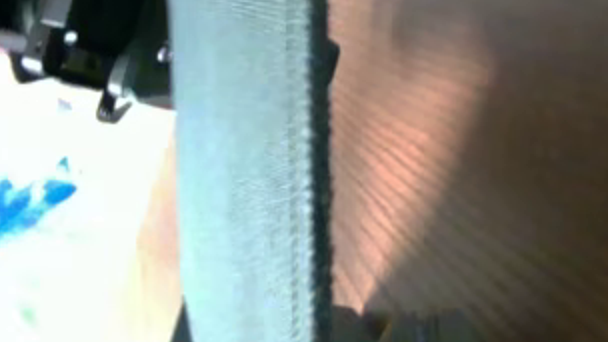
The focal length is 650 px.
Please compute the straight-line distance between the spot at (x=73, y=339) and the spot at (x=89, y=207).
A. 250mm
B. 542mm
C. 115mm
A. 250mm
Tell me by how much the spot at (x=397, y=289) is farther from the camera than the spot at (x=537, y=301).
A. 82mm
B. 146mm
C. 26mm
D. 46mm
A. 82mm
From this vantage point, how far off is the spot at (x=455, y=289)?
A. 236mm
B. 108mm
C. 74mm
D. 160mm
A. 236mm
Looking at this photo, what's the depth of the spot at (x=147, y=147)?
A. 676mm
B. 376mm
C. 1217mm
C. 1217mm
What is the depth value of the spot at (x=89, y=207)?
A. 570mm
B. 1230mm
B. 1230mm
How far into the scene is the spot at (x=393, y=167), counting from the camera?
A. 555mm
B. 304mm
B. 304mm
